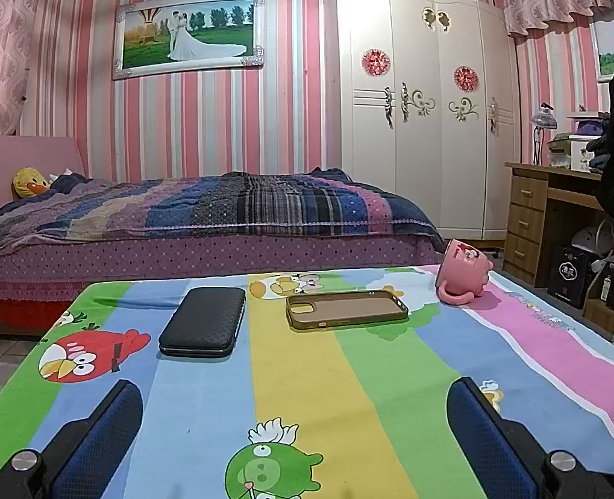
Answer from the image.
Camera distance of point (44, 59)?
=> About 220.9 cm.
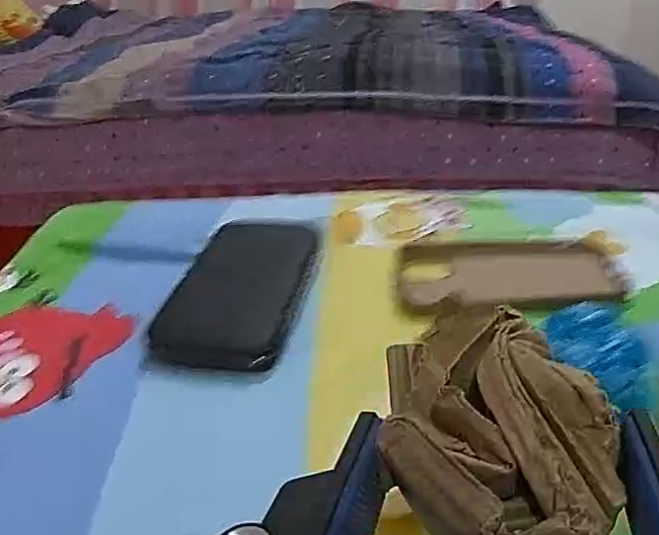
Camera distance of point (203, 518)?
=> About 23.6 cm.
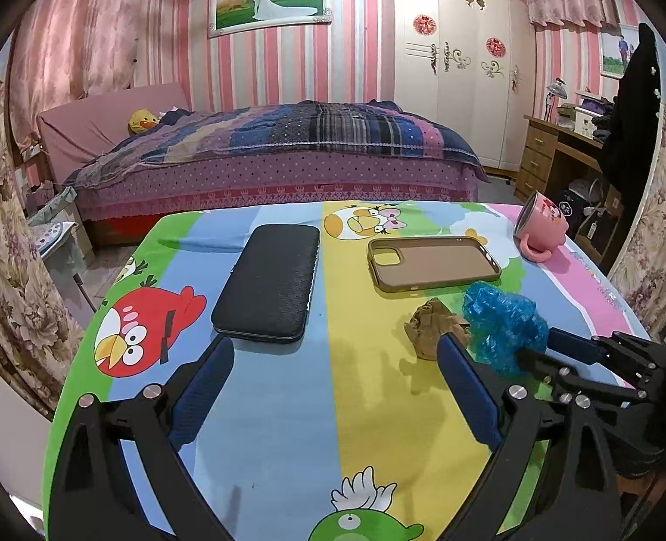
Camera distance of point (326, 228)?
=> About 33.0 cm.
